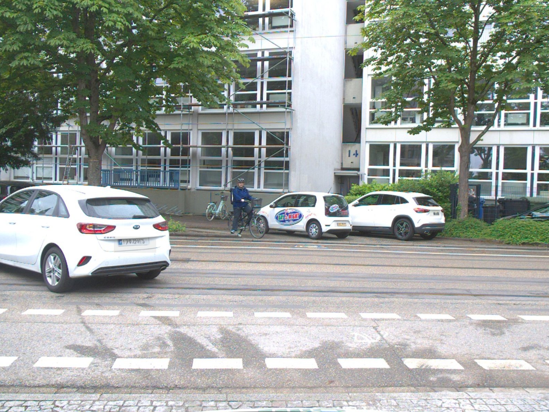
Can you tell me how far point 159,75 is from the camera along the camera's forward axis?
2134 cm

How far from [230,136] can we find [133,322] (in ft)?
72.0

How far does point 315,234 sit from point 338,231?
776mm

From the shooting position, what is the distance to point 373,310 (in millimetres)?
7481

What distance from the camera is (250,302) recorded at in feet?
25.3

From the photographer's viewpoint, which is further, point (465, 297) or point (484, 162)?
point (484, 162)

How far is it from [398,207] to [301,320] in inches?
500

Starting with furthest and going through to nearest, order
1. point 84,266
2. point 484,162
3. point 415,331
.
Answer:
point 484,162, point 84,266, point 415,331

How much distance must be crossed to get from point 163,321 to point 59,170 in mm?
28243

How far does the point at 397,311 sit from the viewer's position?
7390 millimetres

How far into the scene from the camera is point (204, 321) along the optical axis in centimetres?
676

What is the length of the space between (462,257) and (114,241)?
363 inches

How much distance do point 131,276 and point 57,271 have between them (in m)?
1.09

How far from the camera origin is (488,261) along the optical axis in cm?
1284

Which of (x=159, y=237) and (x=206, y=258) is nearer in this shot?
(x=159, y=237)

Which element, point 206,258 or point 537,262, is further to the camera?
point 537,262

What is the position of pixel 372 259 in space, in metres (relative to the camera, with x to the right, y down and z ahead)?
(2.24, 1.15, 12.64)

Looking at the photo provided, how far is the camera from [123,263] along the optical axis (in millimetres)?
7587

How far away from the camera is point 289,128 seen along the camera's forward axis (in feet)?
87.9

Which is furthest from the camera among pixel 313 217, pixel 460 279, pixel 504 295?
pixel 313 217

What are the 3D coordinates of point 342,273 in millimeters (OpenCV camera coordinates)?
(1269, 1204, 10418)

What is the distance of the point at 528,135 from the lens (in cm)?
3066

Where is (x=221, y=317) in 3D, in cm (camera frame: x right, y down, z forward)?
(-65, 132, 689)
